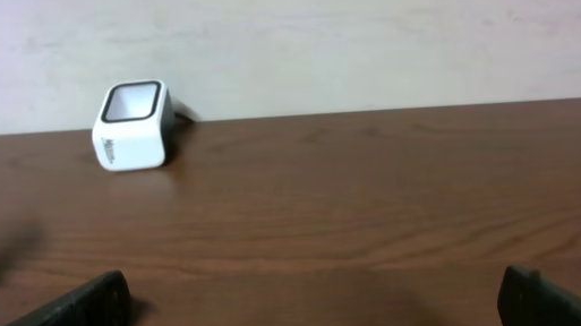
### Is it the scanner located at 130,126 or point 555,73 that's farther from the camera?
point 555,73

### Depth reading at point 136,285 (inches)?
12.6 inches

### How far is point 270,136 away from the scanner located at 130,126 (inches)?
7.4 inches

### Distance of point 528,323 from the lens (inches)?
3.1 inches

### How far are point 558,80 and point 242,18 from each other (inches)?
19.8 inches

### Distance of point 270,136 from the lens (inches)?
21.7 inches

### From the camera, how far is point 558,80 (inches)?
22.2 inches

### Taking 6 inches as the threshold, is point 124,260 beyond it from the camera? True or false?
true

